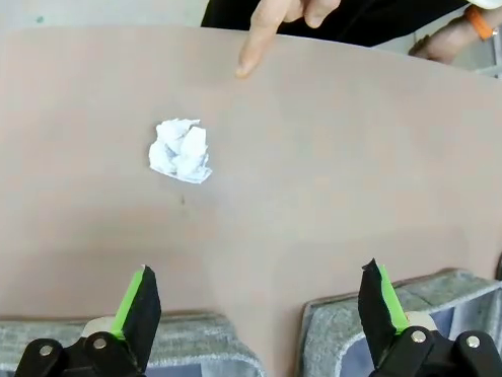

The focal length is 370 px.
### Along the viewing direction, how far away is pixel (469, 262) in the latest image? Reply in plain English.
Looks like 18.2in.

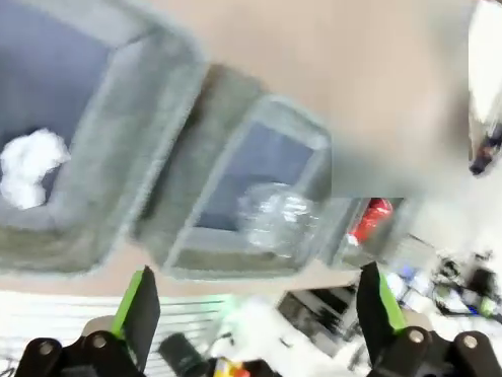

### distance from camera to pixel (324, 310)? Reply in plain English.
Roughly 77.0in.

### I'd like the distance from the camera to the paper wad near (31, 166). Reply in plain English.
Approximately 11.1in.

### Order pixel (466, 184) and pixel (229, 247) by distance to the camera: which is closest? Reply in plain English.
The closer one is pixel (229, 247).

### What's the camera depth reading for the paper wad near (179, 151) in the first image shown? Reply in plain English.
Roughly 12.4in.

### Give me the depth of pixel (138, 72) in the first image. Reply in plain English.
About 12.9in.

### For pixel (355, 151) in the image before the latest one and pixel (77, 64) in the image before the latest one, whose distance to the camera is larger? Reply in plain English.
It's pixel (355, 151) in the image before the latest one.

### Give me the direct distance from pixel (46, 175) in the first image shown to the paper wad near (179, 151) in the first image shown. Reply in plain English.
About 5.1in apart.

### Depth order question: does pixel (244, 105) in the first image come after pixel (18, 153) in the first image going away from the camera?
Yes

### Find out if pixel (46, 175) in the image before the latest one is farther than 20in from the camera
No

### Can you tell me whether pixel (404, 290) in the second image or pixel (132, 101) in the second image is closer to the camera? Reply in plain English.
Pixel (132, 101) in the second image, it seems.

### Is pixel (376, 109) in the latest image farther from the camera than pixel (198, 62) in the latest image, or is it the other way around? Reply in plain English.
That's pixel (376, 109) in the latest image.

